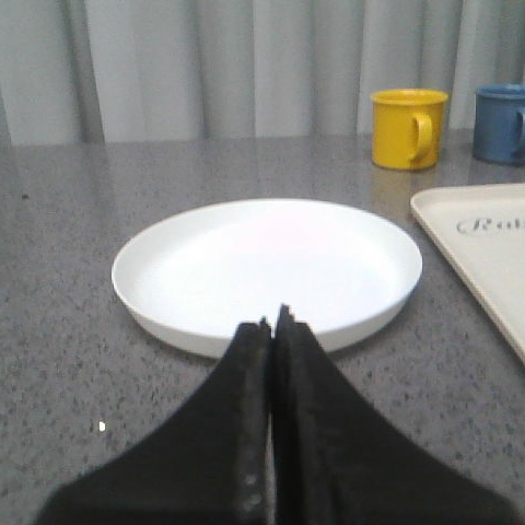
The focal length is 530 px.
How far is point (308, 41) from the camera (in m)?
0.678
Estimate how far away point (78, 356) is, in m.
0.274
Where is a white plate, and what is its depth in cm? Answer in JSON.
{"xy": [217, 267], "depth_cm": 36.3}
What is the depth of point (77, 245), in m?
0.408
